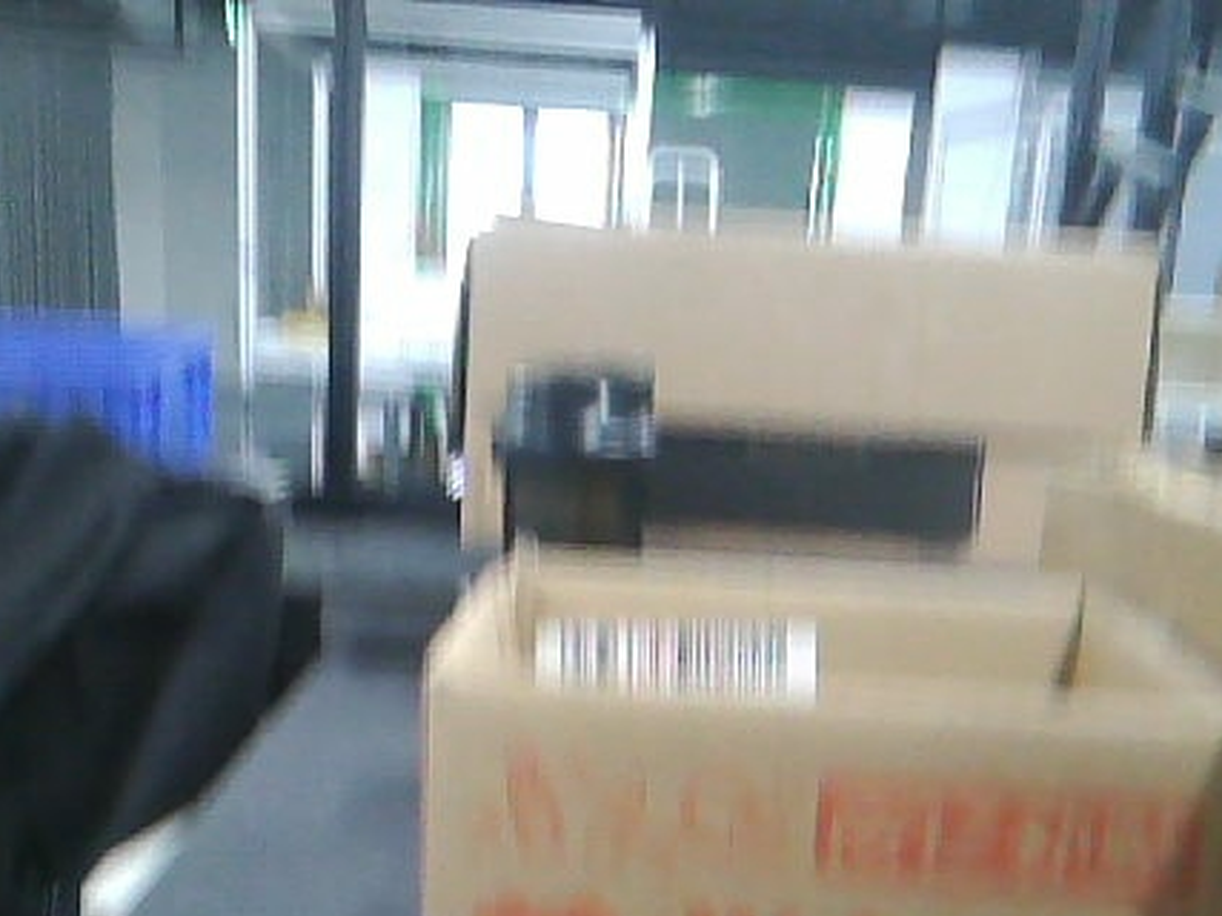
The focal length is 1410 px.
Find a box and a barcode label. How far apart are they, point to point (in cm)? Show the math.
Box: pixel (965, 774), depth ≈ 33.7 cm
Barcode label: pixel (616, 656), depth ≈ 47.9 cm
Difference in the image plane ≈ 8.5 cm
Depth difference = 47.9 − 33.7 = 14.2 cm
Distance = √(difference in the image plane² + depth difference²) = √(8.5² + 14.2²) = 16.5 cm
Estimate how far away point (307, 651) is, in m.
1.081
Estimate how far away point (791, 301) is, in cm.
88.4
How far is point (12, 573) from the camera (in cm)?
106.3
